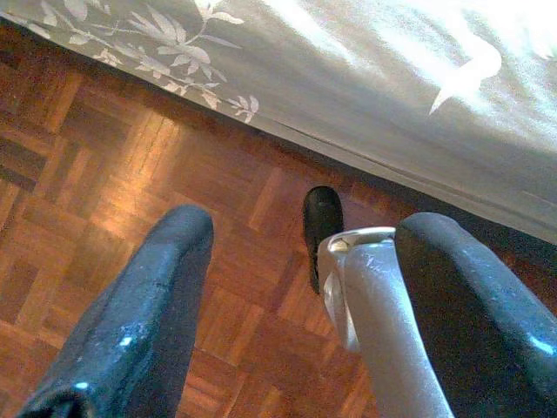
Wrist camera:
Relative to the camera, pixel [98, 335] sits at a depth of 5 cm.
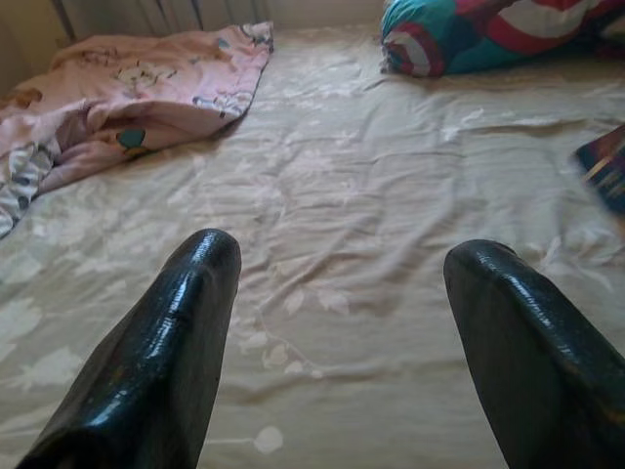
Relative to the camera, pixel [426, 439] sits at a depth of 30 cm.
